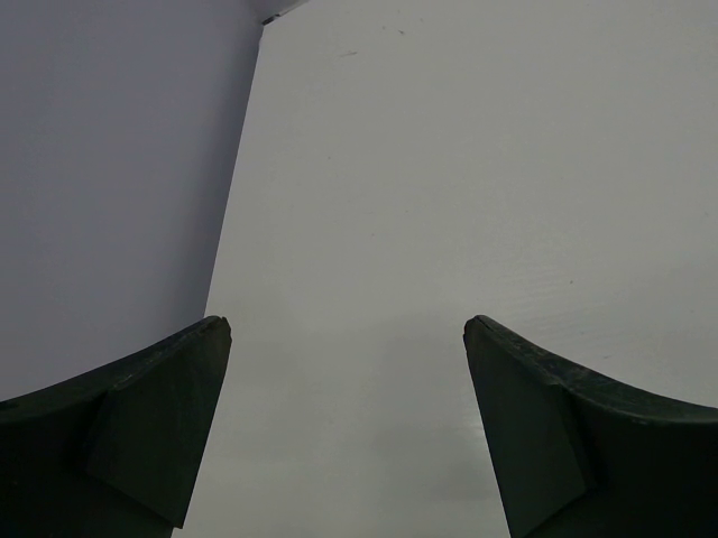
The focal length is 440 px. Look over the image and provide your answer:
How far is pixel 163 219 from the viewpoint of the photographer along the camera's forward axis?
0.391 m

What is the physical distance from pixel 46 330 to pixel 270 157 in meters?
0.227

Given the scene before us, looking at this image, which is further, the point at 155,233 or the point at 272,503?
the point at 155,233

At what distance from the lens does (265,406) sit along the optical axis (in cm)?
29.1

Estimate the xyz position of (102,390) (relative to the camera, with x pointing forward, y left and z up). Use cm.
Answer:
(8.1, 4.8, -2.1)

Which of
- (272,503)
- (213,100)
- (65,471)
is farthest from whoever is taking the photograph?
(213,100)

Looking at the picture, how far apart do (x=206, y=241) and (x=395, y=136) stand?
212 millimetres

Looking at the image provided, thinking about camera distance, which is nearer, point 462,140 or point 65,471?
point 65,471

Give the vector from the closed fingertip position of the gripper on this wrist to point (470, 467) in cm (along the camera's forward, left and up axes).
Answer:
(6.4, -5.9, -7.8)

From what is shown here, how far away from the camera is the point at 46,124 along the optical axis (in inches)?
12.43

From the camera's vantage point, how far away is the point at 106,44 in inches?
14.55

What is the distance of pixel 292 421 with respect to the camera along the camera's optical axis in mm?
275

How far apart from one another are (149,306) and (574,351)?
1.047 ft

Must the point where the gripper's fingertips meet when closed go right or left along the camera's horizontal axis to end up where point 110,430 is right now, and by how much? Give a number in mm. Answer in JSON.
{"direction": "left", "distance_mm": 39}

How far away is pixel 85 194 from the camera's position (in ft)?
1.092

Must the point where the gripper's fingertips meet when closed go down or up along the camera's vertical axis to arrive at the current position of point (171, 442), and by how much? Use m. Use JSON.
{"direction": "down", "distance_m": 0.023}

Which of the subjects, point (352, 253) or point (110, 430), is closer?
point (110, 430)

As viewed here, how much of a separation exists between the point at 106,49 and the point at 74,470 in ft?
1.351

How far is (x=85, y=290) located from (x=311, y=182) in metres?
0.190

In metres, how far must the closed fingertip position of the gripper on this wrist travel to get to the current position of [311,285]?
0.170

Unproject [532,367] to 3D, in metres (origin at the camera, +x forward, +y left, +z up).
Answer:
(0.098, -0.038, -0.021)

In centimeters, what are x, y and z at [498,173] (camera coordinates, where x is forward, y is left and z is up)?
(27.9, -8.7, 6.5)

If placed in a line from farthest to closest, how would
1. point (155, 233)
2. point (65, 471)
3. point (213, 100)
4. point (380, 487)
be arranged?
1. point (213, 100)
2. point (155, 233)
3. point (380, 487)
4. point (65, 471)

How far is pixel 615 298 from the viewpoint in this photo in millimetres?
213

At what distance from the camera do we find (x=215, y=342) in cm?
13.4

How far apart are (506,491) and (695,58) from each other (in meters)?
0.268

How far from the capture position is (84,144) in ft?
1.111
